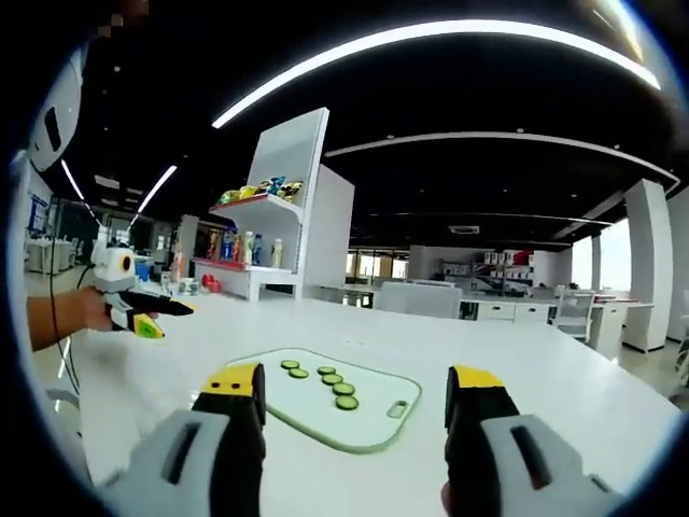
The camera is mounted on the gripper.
How far is the spot at pixel (x=224, y=257) from where the picture was taken in cm?
The spot at pixel (x=224, y=257) is at a depth of 114.7 centimetres.
What is the depth value of the spot at pixel (x=180, y=358) in cm?
The camera's distance to the spot at pixel (x=180, y=358) comes out to 27.3 centimetres.
Is the spot at pixel (x=235, y=271) or the spot at pixel (x=530, y=318) the nearer one?
Comparing how far the spot at pixel (x=235, y=271) and the spot at pixel (x=530, y=318) are from the camera, the nearer is the spot at pixel (x=235, y=271).
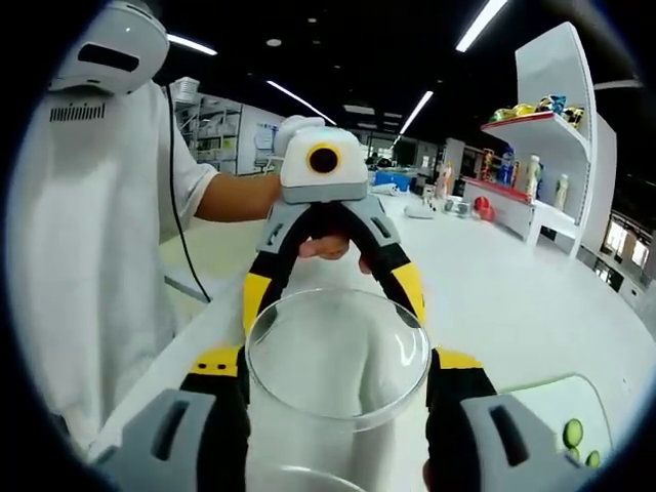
How far is the spot at pixel (x=242, y=279) from where the picture was taken in cm?
The spot at pixel (x=242, y=279) is at a depth of 23.9 centimetres.
What is the depth value of the spot at pixel (x=387, y=133) in cm?
The camera's distance to the spot at pixel (x=387, y=133) comes out to 573.0 centimetres.
Is the spot at pixel (x=220, y=111) or the spot at pixel (x=260, y=373) the nearer one?
Comparing how far the spot at pixel (x=220, y=111) and the spot at pixel (x=260, y=373) are from the camera, the nearer is the spot at pixel (x=260, y=373).
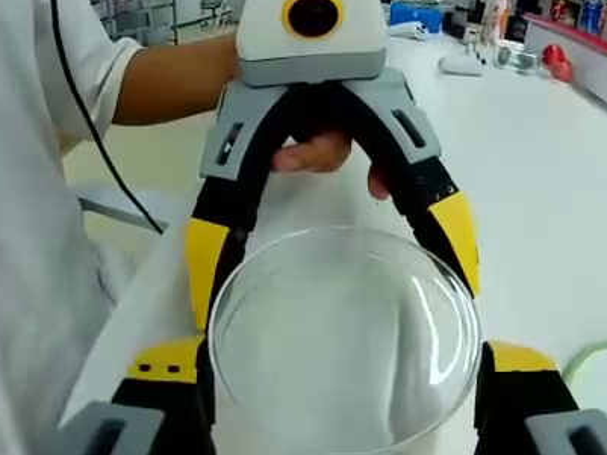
How far is the spot at pixel (x=580, y=186) from where the picture was taken in cm?
The spot at pixel (x=580, y=186) is at a depth of 24.5 centimetres.
What is the depth value of the spot at pixel (x=427, y=417) in cm?
The camera's distance to the spot at pixel (x=427, y=417) comes out to 10.1 centimetres.
Is the spot at pixel (x=479, y=235) or the spot at pixel (x=241, y=92) the nearer one?
Comparing how far the spot at pixel (x=479, y=235) and the spot at pixel (x=241, y=92) are from the camera, the nearer is the spot at pixel (x=241, y=92).
